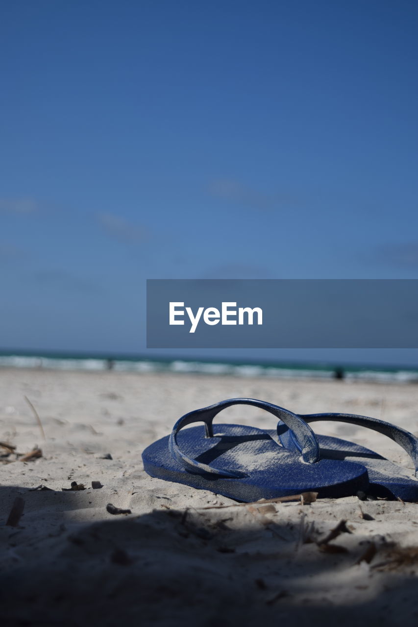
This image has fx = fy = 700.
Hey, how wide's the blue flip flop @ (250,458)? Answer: 9.3cm or so.
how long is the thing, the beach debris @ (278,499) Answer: It measures roughly 9.9cm.
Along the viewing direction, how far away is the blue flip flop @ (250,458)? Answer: The depth is 66.1cm.
